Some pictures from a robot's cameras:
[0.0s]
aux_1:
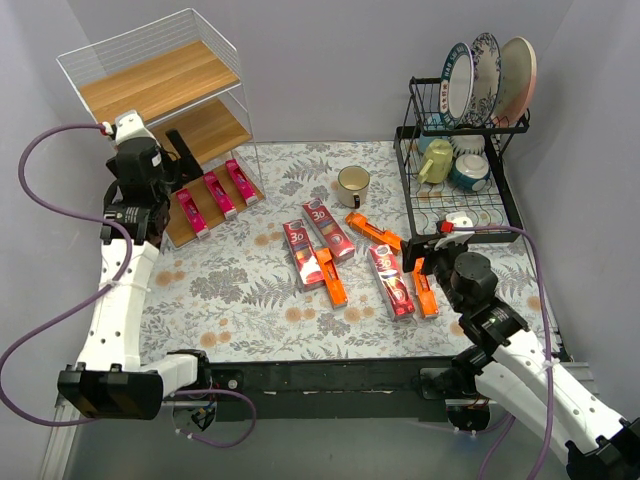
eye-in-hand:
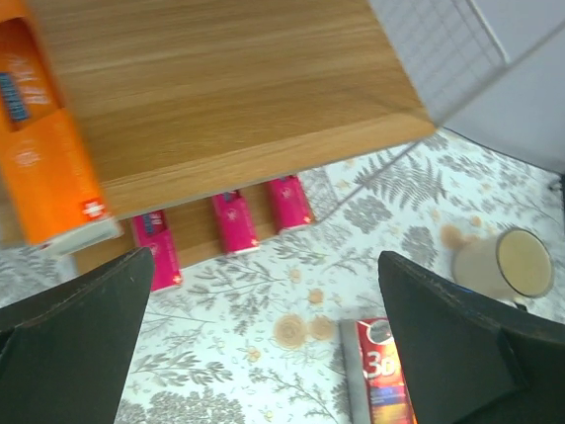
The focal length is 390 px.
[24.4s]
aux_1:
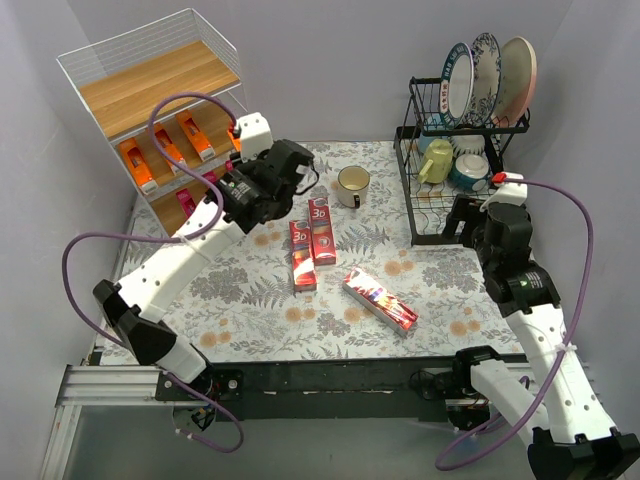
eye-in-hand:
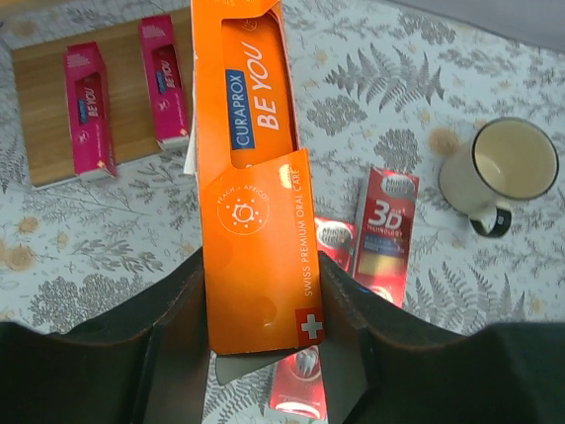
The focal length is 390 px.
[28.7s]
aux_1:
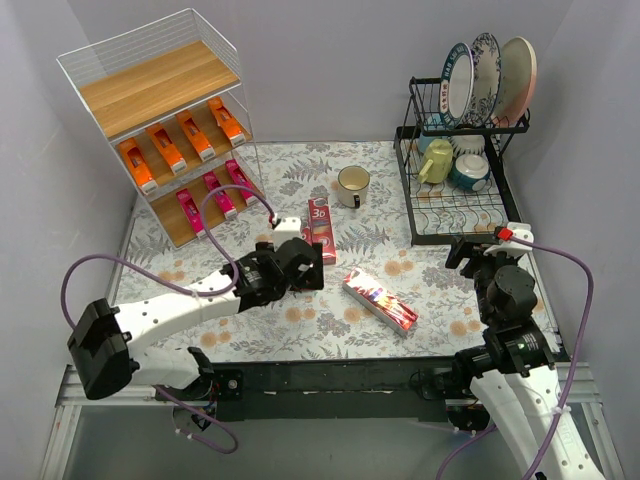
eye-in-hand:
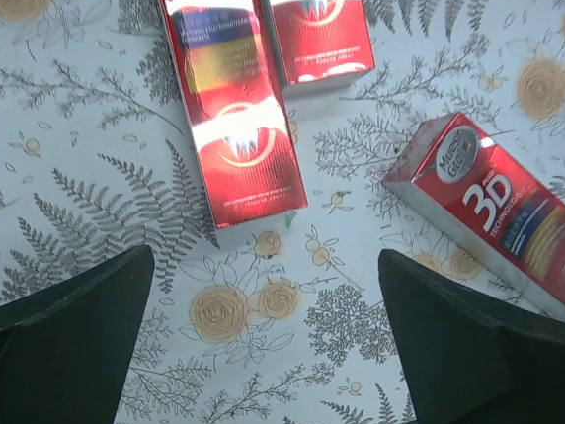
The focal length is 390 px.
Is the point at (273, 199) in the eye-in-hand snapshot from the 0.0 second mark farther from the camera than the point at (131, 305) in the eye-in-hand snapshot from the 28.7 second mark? yes
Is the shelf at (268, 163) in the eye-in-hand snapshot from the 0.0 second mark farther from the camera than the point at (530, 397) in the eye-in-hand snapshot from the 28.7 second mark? yes
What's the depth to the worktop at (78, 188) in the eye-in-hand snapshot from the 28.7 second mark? 0.239 metres
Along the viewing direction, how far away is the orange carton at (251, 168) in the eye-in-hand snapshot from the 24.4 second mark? 0.123 metres
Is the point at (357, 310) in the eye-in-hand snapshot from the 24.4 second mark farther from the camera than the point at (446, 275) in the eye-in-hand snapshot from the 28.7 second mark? no
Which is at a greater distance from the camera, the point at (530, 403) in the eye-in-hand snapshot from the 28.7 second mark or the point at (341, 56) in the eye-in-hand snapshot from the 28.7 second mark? the point at (341, 56) in the eye-in-hand snapshot from the 28.7 second mark
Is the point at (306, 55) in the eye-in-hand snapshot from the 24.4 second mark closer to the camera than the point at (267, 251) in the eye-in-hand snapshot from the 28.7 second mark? no
